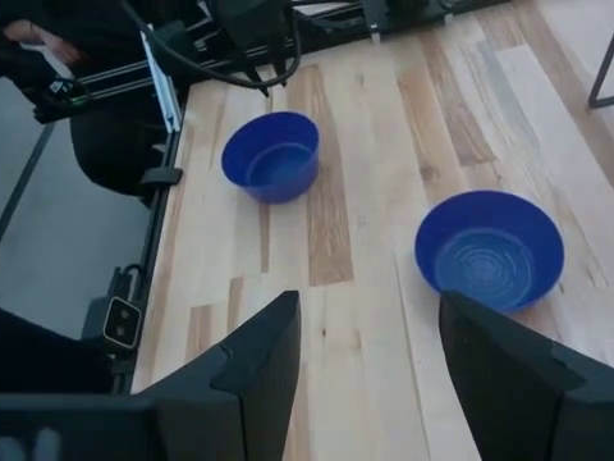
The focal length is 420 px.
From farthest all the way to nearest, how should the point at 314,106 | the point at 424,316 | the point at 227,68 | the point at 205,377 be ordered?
the point at 227,68, the point at 314,106, the point at 424,316, the point at 205,377

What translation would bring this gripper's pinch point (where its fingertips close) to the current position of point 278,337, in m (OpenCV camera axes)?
(-0.022, 0.001, -0.030)

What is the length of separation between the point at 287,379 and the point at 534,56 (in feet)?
1.853

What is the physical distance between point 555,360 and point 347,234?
0.370m

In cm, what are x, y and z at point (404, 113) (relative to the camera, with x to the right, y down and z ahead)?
(12.2, -14.5, 51.0)

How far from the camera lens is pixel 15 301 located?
1.681 metres

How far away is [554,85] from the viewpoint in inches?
18.50

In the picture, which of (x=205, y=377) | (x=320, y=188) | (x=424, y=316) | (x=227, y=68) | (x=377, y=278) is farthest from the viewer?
(x=227, y=68)

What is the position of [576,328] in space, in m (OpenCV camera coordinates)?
(0.219, 0.079, 0.323)

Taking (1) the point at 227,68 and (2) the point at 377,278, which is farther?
(1) the point at 227,68

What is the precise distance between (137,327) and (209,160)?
0.234m

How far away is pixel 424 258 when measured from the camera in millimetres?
370

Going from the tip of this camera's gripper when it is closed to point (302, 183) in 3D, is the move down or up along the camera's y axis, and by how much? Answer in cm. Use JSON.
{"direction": "up", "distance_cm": 7.2}

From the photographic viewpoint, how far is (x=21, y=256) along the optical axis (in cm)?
181.5

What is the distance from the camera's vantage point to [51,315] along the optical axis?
1.589 meters

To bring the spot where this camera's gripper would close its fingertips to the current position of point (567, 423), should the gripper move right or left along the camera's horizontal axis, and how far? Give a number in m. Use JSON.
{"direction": "right", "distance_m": 0.020}

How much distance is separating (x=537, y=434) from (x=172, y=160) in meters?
0.575

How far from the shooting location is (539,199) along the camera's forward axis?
1.300 ft

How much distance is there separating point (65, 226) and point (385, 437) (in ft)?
6.204

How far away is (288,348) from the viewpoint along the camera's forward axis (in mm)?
87

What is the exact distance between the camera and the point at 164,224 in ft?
1.697

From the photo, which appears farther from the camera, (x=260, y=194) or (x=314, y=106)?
(x=314, y=106)

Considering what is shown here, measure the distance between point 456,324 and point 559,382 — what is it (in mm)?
33

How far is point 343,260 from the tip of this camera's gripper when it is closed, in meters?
0.312

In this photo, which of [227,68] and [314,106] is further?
[227,68]

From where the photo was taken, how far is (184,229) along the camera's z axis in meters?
0.504

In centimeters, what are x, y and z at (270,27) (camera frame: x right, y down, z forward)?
(-2.9, -16.6, 34.3)
